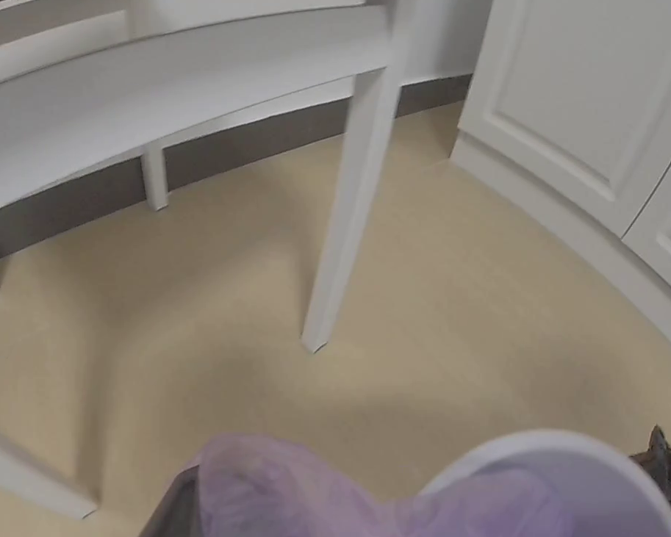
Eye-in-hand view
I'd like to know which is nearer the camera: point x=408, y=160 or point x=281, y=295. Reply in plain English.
Point x=281, y=295, by the look of it.
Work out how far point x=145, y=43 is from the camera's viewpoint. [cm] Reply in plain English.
About 10.9 cm.
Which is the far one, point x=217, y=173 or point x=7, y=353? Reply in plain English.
Point x=217, y=173 is deeper.
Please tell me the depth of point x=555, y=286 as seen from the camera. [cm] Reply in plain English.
Close to 67.4 cm.
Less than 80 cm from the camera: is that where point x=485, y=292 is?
yep
